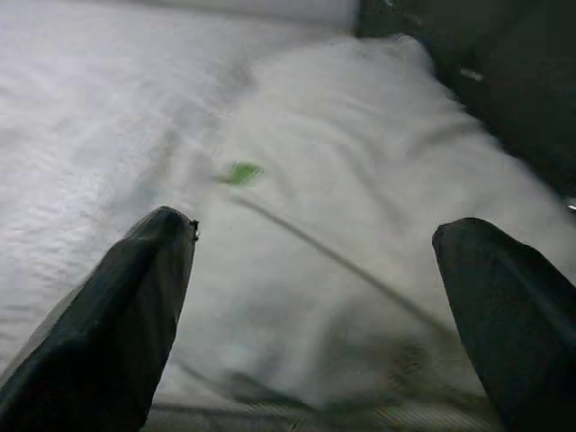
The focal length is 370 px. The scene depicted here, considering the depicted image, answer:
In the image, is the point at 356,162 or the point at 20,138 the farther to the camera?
the point at 20,138

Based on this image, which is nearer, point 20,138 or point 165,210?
point 165,210

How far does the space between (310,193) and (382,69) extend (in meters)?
0.262

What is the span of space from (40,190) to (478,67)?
1.936ft

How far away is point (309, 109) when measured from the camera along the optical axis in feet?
1.317

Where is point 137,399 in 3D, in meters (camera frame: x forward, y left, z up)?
(0.069, 0.028, -0.035)

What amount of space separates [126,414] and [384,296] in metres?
0.237

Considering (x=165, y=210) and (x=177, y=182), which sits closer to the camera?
(x=165, y=210)

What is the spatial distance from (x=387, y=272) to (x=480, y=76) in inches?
12.19

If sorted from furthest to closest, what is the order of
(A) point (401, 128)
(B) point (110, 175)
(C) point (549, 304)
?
1. (B) point (110, 175)
2. (A) point (401, 128)
3. (C) point (549, 304)

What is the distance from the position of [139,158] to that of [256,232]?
1.164 ft

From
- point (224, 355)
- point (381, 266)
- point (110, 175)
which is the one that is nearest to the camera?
point (381, 266)

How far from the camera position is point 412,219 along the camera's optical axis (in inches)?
11.31

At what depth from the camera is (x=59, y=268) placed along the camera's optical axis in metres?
0.410

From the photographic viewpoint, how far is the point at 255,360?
0.307 m

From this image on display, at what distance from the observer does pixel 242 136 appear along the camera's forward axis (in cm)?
40.8

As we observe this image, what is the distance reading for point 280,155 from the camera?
1.184 feet

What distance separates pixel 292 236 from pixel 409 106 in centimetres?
21.8

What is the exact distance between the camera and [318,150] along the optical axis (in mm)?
350

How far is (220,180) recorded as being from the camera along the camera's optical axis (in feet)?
1.216

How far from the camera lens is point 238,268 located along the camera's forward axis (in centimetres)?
31.1

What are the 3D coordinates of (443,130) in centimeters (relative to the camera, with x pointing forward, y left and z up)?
(38.4, -16.1, 8.7)

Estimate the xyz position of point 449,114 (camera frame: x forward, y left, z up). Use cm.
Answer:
(42.0, -18.3, 11.3)
